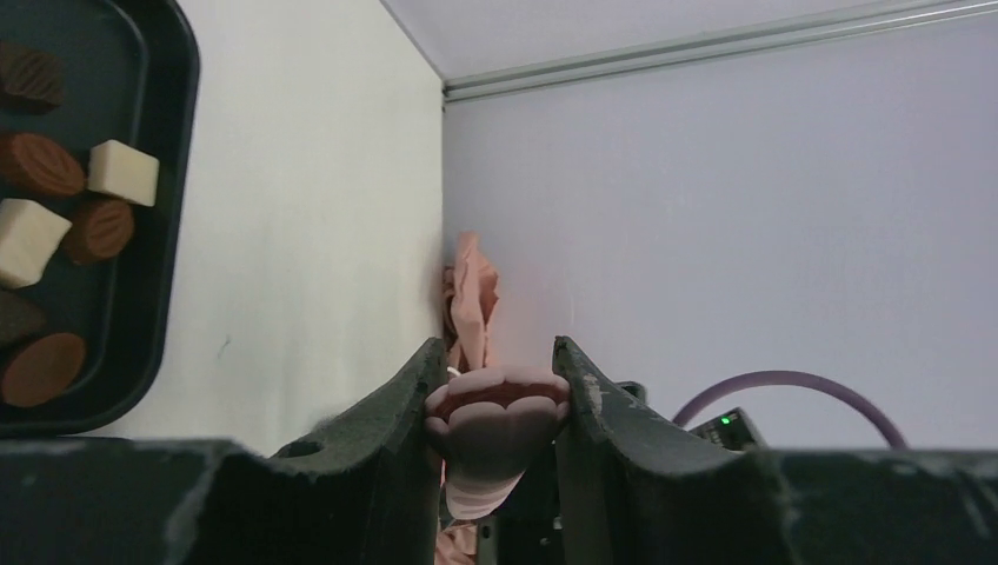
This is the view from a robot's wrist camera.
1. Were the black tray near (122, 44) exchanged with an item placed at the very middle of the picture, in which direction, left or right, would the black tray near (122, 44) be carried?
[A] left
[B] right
[B]
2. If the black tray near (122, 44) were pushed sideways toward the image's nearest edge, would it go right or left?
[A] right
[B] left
[B]
